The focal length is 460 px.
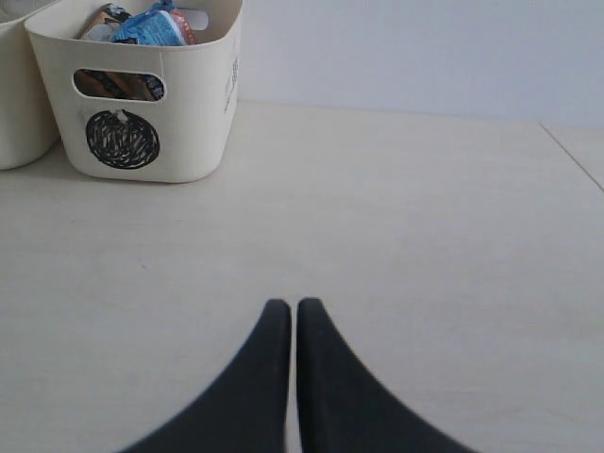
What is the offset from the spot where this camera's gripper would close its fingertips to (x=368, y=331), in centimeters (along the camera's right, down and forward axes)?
(5.0, 5.9, 21.9)

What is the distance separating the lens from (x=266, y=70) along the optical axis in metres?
0.64

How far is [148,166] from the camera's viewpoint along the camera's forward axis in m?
0.46

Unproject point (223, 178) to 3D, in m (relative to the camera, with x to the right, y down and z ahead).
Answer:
(-0.082, -0.030, 0.492)

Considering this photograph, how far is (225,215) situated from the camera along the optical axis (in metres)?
0.44

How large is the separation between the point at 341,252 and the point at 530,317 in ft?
0.51

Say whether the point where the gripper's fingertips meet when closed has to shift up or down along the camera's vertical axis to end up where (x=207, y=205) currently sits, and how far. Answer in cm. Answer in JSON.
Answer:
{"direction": "up", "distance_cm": 3.4}

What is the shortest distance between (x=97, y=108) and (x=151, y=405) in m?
0.26

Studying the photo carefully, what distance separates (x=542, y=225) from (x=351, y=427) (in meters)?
0.46

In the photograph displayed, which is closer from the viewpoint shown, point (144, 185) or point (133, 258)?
point (133, 258)

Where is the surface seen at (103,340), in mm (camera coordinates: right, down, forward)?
(-134, 90, 318)

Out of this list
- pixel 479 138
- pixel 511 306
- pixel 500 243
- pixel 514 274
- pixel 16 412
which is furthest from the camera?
pixel 479 138

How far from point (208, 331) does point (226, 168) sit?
0.735 feet

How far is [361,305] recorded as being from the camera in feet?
1.18

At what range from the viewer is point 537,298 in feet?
1.25

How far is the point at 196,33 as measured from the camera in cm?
60.2

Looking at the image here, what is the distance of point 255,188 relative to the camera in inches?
19.03

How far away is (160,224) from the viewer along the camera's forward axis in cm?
42.4

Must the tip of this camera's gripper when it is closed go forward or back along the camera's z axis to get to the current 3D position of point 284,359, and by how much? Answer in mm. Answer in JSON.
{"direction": "back", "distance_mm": 32}

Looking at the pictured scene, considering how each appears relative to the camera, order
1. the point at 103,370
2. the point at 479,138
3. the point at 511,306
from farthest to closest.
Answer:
the point at 479,138, the point at 511,306, the point at 103,370

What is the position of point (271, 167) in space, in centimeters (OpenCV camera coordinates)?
(-3.3, -4.5, 51.9)

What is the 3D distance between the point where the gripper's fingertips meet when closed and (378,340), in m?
0.23

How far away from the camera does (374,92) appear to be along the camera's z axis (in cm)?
64.8

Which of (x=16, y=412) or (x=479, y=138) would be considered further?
(x=479, y=138)

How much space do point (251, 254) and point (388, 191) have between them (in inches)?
6.97

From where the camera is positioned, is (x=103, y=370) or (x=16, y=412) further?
(x=103, y=370)

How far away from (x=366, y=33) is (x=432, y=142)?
164 mm
